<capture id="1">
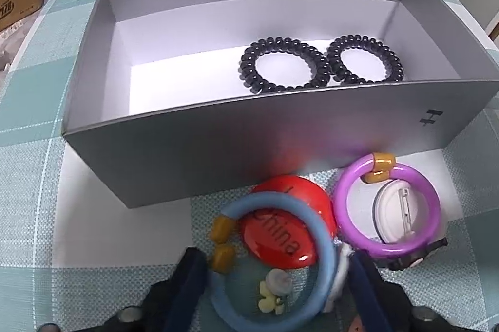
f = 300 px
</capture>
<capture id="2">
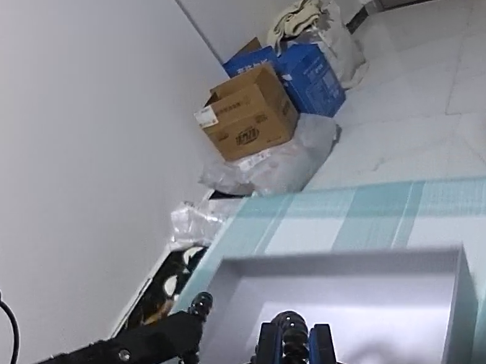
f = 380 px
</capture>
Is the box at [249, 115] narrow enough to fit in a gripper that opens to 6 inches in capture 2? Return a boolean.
False
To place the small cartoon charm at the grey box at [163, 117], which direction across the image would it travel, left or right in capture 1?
Left
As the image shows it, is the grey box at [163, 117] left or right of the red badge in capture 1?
Left
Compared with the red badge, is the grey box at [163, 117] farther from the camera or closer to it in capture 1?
Closer
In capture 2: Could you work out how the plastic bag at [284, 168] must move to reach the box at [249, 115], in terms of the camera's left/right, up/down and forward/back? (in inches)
4 inches to the left, then 7 inches up, then 0 inches forward
